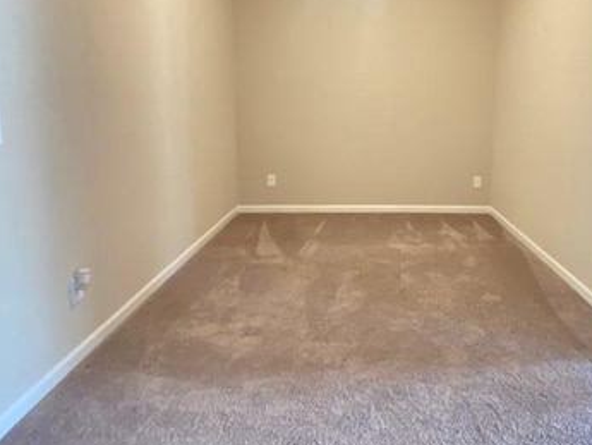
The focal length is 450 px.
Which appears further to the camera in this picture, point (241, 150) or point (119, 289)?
point (241, 150)

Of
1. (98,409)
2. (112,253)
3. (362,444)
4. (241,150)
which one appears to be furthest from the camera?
(241,150)

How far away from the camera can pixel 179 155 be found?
3.37 metres

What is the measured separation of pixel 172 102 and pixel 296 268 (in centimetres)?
143

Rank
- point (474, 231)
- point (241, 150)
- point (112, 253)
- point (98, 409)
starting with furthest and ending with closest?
point (241, 150), point (474, 231), point (112, 253), point (98, 409)

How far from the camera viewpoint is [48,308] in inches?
88.0

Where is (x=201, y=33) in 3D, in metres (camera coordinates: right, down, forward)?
(-0.71, -1.51, 3.61)

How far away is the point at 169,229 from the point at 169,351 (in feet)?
3.37

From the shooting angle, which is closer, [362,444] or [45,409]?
[362,444]

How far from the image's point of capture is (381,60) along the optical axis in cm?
430

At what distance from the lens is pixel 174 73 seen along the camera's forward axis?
3179 millimetres

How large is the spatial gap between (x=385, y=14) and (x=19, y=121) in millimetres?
3378

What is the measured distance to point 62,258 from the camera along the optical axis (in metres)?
2.28

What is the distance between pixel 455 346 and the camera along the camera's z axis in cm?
230

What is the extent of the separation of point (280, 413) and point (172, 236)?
1737 mm

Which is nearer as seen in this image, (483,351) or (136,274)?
(483,351)

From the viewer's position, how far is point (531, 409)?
181 centimetres

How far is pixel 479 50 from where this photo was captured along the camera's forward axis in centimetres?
413

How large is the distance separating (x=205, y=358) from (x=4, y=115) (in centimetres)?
134

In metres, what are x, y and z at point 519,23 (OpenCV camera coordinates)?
(2.02, -1.80, 3.53)

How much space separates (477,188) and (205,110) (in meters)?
2.83

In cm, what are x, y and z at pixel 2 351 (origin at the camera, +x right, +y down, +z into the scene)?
(-102, 44, 202)

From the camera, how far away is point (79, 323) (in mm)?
2462
